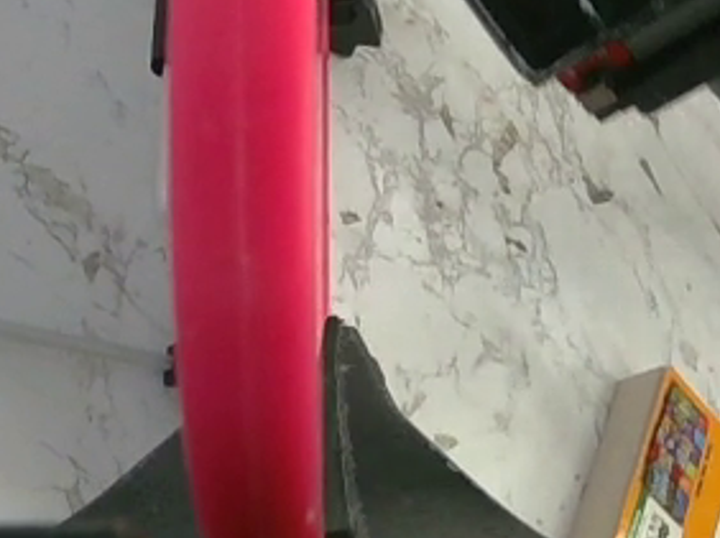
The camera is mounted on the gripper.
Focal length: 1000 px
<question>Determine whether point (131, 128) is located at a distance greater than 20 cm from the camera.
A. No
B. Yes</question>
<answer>B.</answer>
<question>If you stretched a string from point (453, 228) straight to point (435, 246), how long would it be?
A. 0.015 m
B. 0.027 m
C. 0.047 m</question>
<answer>A.</answer>
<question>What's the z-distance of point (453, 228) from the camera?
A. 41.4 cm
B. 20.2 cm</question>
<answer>A.</answer>
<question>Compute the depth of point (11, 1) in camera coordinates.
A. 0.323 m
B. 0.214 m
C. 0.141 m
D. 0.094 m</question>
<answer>A.</answer>
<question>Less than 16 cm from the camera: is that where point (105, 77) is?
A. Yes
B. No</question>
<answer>B.</answer>
